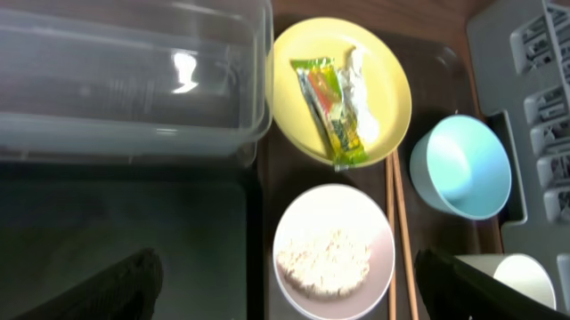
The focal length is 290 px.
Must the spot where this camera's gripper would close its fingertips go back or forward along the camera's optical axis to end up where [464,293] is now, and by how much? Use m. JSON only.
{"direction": "back", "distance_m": 0.024}

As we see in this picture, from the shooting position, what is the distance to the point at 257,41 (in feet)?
0.799

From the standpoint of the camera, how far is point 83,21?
28.4cm

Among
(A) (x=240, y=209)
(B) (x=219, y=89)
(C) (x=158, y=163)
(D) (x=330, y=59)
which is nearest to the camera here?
(C) (x=158, y=163)

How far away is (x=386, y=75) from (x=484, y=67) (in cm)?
16.9

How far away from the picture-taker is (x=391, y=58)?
35.9 cm

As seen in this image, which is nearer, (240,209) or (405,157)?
(240,209)

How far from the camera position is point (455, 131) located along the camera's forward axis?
355 millimetres

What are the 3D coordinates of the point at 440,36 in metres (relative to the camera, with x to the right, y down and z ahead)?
(0.226, -0.183, 0.424)

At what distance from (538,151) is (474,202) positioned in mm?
98

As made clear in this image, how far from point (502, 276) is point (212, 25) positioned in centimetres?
35.7

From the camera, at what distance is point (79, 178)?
0.252 metres

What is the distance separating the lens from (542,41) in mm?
347

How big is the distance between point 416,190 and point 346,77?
0.526ft

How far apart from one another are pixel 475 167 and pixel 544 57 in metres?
0.152

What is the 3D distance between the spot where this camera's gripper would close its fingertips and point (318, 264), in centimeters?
20.7

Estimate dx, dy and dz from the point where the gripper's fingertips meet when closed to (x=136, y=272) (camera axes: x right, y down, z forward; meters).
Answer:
(-0.041, -0.002, -0.015)

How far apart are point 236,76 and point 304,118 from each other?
88mm

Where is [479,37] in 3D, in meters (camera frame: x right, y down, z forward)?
(0.283, -0.181, 0.422)

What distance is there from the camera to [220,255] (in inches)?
10.87

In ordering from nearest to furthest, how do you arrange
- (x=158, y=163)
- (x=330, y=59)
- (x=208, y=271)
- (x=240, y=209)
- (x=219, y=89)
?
(x=158, y=163)
(x=208, y=271)
(x=240, y=209)
(x=219, y=89)
(x=330, y=59)

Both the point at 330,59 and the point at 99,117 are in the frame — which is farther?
the point at 330,59

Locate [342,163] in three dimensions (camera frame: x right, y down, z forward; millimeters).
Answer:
(59, 3, 309)

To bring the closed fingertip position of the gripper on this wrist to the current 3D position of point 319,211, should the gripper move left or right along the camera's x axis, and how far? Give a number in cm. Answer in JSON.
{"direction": "right", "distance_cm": 3.4}

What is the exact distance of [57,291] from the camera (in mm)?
235

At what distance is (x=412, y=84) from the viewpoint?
0.387 metres

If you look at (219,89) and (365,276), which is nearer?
(365,276)
